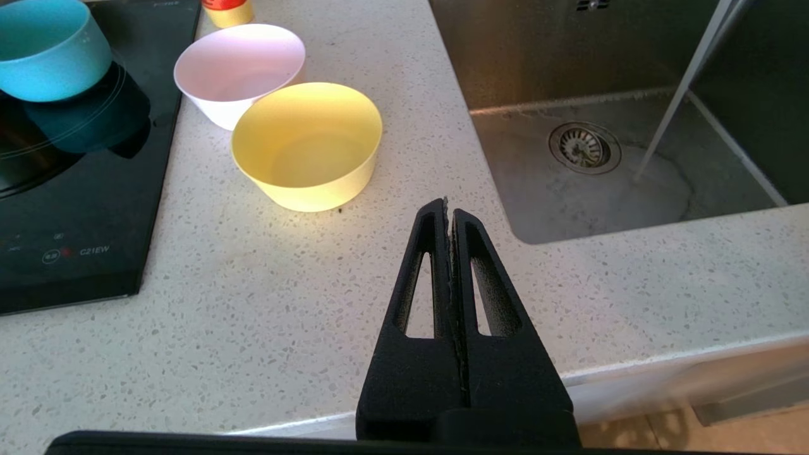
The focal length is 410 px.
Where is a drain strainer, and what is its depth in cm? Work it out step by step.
Pixel: (585, 149)
Edges: (550, 148), (619, 148)
Size in the image = 619 - 550 = 69 px
True size ≈ 11.0 cm
Depth = focal length * true size / size in the image = 410 * 11.0 / 69 = 65.4 cm
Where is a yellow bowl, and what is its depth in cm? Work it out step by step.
Pixel: (307, 133)
Edges: (234, 128), (375, 161)
Size in the image = sqrt((375 - 234)^2 + (161 - 128)^2) = 145 px
True size ≈ 12.2 cm
Depth = focal length * true size / size in the image = 410 * 12.2 / 145 = 34.5 cm
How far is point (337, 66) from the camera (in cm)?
44.6
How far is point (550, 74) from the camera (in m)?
0.69
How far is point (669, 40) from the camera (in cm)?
66.5
